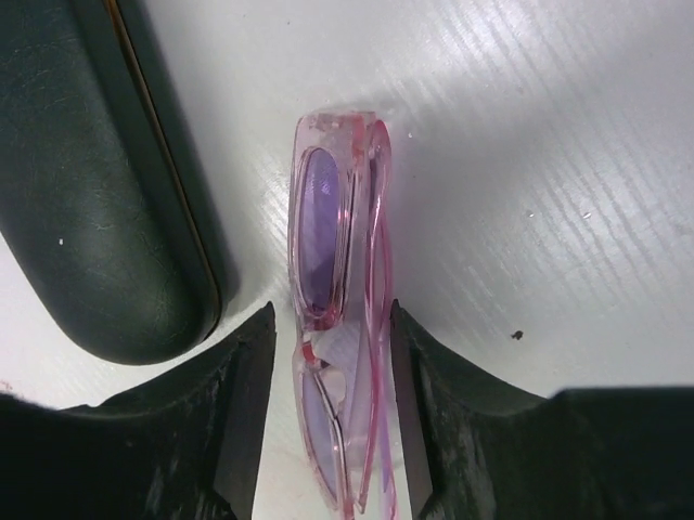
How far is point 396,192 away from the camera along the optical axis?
13.6 centimetres

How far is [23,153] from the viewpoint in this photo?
4.66 inches

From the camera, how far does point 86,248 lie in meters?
0.12

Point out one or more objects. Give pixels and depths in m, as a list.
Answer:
- black case (98,184): 0.118 m
- sunglasses (325,238): 0.135 m

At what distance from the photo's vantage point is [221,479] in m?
0.09

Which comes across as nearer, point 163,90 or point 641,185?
point 641,185

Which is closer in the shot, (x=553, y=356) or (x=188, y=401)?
(x=188, y=401)

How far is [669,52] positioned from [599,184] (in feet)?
0.12

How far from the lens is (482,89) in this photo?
0.12 meters

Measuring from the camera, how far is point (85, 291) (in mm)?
134

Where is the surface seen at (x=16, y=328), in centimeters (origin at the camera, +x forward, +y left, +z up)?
(19.6, 15.5, -3.1)

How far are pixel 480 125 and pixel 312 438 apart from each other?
5.06 inches

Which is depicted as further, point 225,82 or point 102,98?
point 225,82

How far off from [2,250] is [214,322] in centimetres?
11.1

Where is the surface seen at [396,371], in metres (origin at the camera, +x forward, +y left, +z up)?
(0.134, -0.015, -0.034)

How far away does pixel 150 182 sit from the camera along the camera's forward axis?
0.12 meters

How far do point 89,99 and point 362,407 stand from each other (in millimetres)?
131

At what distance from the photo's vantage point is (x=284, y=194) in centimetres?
14.5
